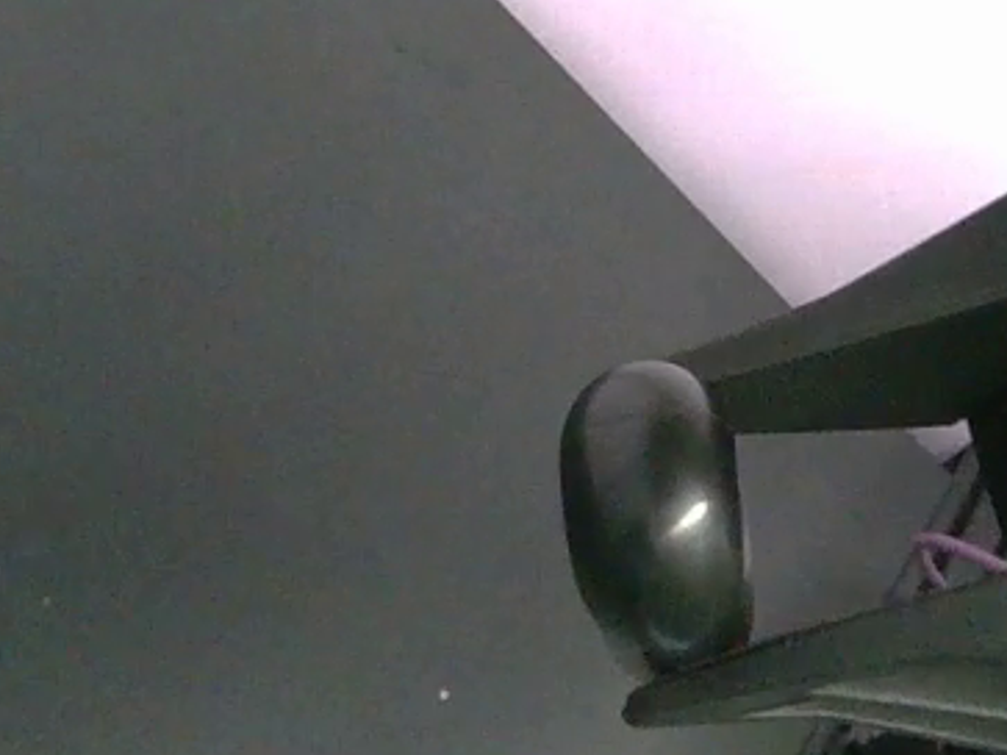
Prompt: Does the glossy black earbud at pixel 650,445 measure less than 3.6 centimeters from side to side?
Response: yes

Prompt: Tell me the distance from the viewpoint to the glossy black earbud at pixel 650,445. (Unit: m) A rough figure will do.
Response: 0.15

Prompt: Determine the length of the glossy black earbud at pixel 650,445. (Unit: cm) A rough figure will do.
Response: 4

